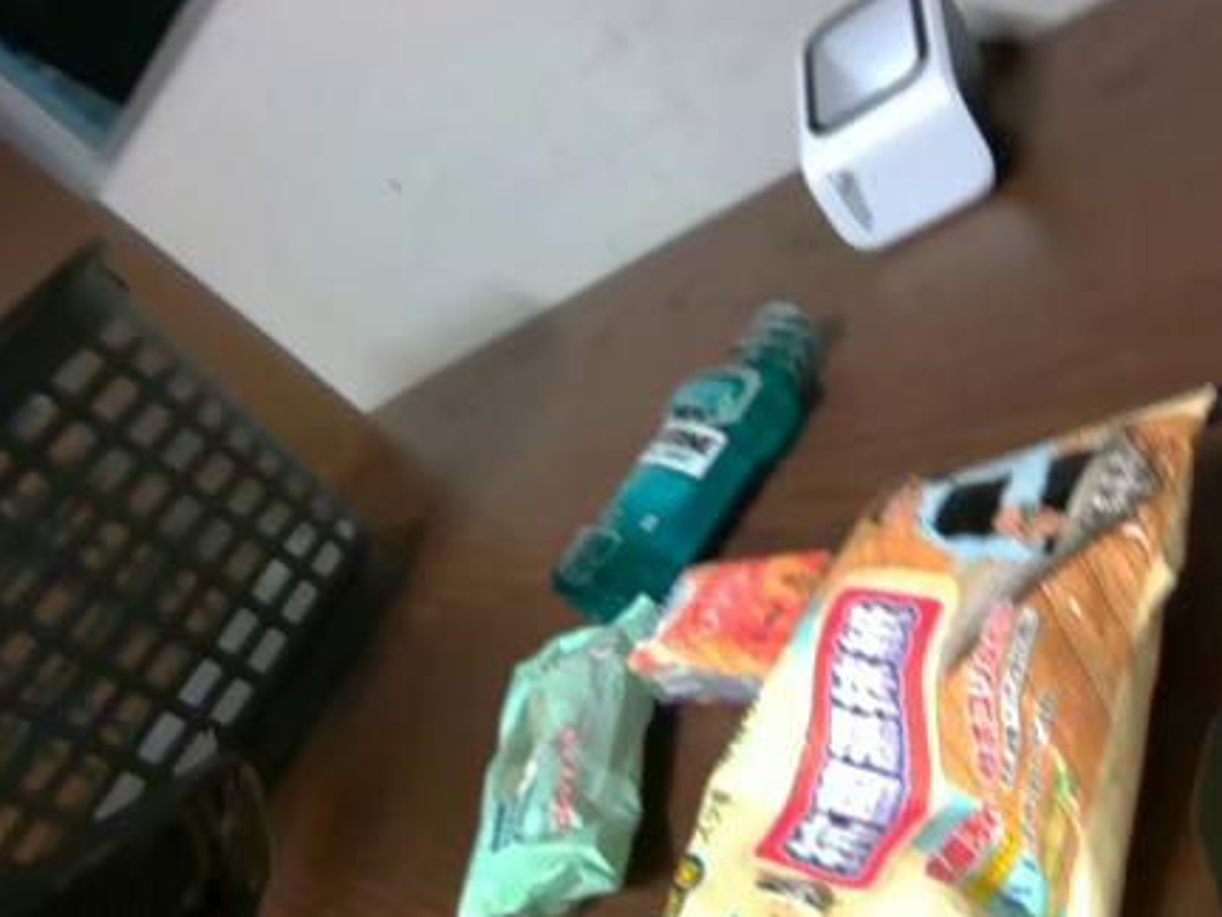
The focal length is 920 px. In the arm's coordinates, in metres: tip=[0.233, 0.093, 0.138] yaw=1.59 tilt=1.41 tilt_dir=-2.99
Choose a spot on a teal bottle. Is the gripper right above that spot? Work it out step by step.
Teal bottle: pixel (734, 417)
Where the gripper would land: below the picture
Error right in the picture ≈ -0.078 m
Error up in the picture ≈ 0.287 m
Picture right, in the arm's axes = (cos(yaw), sin(yaw)) = (cos(1.59), sin(1.59)) = (-0.019, 1.000)
Picture up, in the arm's axes = (-sin(yaw), cos(yaw)) = (-1.000, -0.019)
Move = error right * picture right + error up * picture up = -0.078 * (-0.019, 1.000) + 0.287 * (-1.000, -0.019) = (-0.286, -0.083) m
Goal = tip + move = (0.233, 0.093) + (-0.286, -0.083) = (-0.053, 0.010) m
Distance to move = sqrt((-0.286)^2 + (-0.083)^2) = 0.298 m
Lined up (within 0.02 m)? 0.298 >= 0.02, so no
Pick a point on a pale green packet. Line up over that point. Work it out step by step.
Pale green packet: pixel (558, 805)
Where the gripper would land: below the picture
Error right in the picture ≈ -0.162 m
Error up in the picture ≈ 0.131 m
Picture right, in the arm's axes = (cos(yaw), sin(yaw)) = (cos(1.59), sin(1.59)) = (-0.019, 1.000)
Picture up, in the arm's axes = (-sin(yaw), cos(yaw)) = (-1.000, -0.019)
Move = error right * picture right + error up * picture up = -0.162 * (-0.019, 1.000) + 0.131 * (-1.000, -0.019) = (-0.128, -0.164) m
Goal = tip + move = (0.233, 0.093) + (-0.128, -0.164) = (0.105, -0.071) m
Distance to move = sqrt((-0.128)^2 + (-0.164)^2) = 0.208 m
Lined up before the move (within 0.02 m)? 0.208 >= 0.02, so no
